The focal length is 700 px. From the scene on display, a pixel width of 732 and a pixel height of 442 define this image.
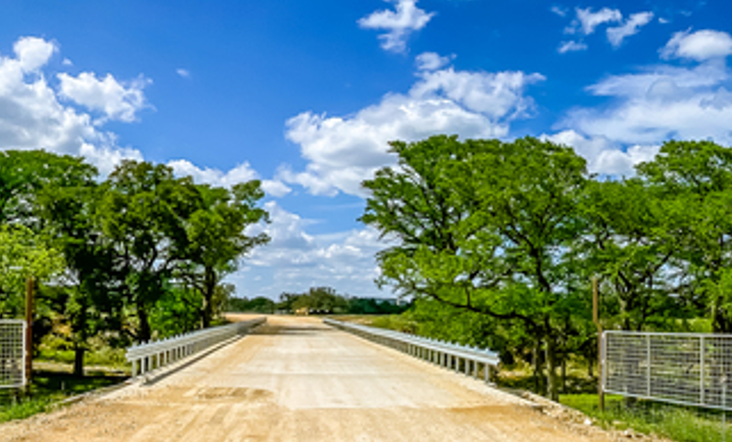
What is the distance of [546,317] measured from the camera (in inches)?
1209

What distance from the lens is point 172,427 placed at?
11.3m

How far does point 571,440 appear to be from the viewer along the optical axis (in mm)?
11343

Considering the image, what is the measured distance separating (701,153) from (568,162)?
337 inches

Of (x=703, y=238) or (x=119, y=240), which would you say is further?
(x=119, y=240)

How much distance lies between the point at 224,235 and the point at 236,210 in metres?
4.79

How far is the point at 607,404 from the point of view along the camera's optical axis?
15193 millimetres

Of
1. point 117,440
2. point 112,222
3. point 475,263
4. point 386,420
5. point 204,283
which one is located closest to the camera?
point 117,440

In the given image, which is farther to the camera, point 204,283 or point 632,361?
point 204,283

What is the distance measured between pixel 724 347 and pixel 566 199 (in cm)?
1891

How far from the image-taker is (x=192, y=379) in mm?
18190

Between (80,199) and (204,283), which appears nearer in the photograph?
(80,199)

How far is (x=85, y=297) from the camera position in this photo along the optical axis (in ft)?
123

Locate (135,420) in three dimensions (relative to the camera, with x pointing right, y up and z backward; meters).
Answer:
(-3.98, -3.44, -11.80)

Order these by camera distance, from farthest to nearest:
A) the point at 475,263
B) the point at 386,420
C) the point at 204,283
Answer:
the point at 204,283 → the point at 475,263 → the point at 386,420

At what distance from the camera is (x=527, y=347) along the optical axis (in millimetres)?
38751

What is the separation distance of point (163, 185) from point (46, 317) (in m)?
10.1

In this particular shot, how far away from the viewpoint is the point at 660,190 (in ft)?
116

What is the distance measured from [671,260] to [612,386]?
19035 millimetres

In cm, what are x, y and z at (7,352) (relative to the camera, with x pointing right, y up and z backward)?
(-715, -262, -1346)

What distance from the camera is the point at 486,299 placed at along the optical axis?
30.1 metres

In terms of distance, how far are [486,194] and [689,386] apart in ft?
61.7

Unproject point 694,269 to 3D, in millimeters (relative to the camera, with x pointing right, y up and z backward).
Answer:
(14202, -2148, -31913)
